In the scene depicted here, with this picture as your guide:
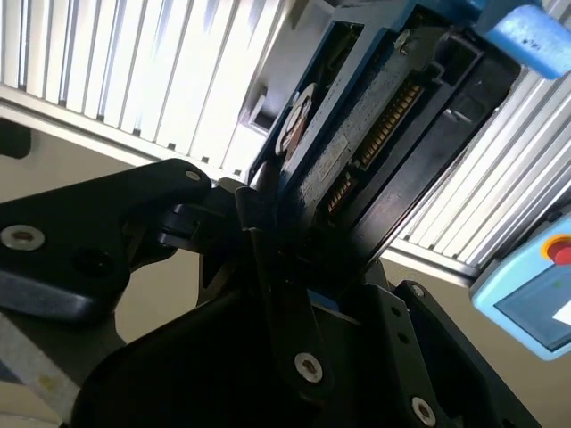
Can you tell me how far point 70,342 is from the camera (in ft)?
0.201

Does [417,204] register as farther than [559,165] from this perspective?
No

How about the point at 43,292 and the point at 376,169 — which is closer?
the point at 43,292

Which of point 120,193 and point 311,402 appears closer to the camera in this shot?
point 311,402

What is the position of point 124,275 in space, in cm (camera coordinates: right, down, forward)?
(-3.2, 1.3, 7.0)

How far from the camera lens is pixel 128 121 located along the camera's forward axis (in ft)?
1.290

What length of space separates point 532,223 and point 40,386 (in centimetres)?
53.8

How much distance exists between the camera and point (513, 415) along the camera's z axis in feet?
0.272

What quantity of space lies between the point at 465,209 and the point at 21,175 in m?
1.506

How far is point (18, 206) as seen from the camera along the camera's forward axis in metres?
0.071

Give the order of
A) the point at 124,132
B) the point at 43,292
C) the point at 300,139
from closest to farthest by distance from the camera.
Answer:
the point at 43,292 → the point at 300,139 → the point at 124,132

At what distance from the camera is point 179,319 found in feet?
0.240

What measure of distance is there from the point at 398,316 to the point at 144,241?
0.073 m

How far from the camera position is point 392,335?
86mm

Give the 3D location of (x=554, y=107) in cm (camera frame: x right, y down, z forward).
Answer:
(29.3, -11.4, 37.8)

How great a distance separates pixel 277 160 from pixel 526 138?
364 millimetres

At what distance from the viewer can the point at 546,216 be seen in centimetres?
45.0

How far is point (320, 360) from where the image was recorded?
0.070m

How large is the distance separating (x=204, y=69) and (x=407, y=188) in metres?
0.324

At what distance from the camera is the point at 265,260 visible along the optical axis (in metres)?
0.091

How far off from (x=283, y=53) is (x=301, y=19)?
0.116 feet

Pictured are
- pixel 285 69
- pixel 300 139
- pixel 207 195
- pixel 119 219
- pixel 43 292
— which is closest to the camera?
pixel 43 292

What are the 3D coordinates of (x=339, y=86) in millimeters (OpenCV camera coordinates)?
(19, -44, 122)
